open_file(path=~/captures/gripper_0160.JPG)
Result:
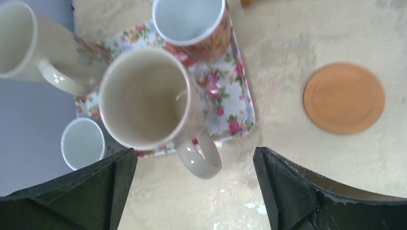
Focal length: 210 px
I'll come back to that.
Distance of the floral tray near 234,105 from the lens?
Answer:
Roughly 29.7 cm
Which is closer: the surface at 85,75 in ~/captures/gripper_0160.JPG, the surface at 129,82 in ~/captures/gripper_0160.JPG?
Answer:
The surface at 129,82 in ~/captures/gripper_0160.JPG
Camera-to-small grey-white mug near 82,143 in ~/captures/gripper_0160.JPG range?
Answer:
Roughly 26.9 cm
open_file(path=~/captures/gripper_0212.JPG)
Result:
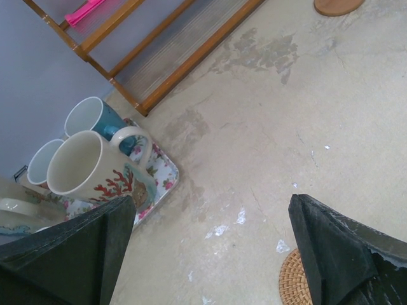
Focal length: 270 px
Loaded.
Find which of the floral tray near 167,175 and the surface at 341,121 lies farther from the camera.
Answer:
The floral tray near 167,175
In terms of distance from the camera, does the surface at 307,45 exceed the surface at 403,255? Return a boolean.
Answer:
True
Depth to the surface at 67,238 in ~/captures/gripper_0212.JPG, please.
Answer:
Roughly 9.1 cm
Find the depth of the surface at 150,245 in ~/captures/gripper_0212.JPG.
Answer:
Roughly 42.8 cm
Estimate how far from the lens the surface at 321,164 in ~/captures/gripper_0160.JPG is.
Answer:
Roughly 26.2 cm
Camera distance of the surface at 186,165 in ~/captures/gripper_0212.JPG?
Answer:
Roughly 46.7 cm
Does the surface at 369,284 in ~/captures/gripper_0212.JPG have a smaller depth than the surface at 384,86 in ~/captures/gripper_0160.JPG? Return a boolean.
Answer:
True
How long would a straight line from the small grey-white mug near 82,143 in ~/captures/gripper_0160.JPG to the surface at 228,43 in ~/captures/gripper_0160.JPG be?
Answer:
Roughly 22.7 cm
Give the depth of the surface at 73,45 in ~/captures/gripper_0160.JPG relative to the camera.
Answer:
Roughly 27.2 cm
